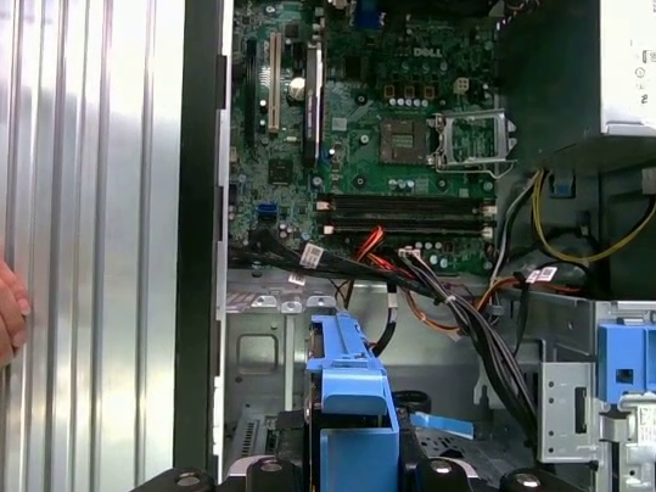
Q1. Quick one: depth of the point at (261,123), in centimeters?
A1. 42.1 cm

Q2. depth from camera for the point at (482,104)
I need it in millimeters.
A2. 442 mm

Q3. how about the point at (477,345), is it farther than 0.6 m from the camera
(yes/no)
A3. no

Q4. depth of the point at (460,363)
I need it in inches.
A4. 18.0 in

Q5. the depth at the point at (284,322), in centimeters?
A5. 43.2 cm

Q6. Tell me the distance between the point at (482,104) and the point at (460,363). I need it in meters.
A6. 0.241 m

